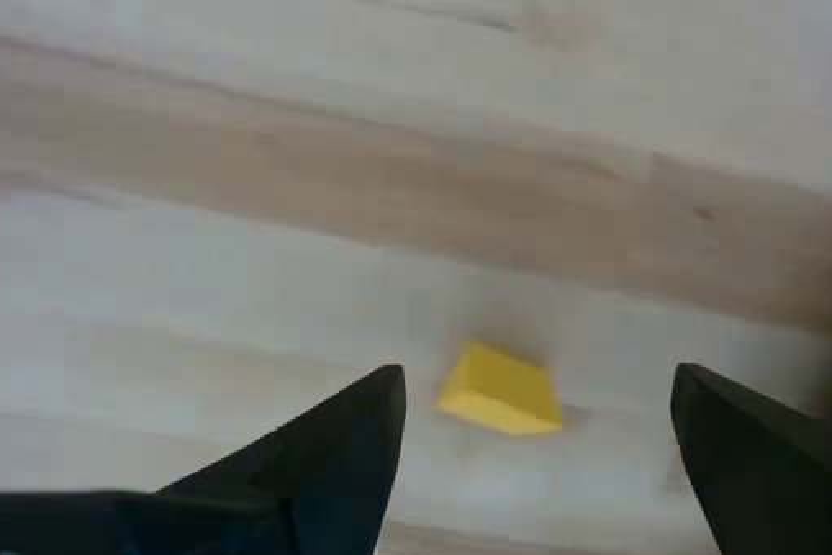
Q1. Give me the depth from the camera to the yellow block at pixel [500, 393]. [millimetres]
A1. 172 millimetres

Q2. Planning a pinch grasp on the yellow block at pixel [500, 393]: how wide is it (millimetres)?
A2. 23 millimetres

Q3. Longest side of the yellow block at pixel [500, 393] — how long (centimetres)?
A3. 3.9 centimetres

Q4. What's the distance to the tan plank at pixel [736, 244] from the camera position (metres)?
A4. 0.171 metres

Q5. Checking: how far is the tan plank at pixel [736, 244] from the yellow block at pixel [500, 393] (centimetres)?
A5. 9.0 centimetres

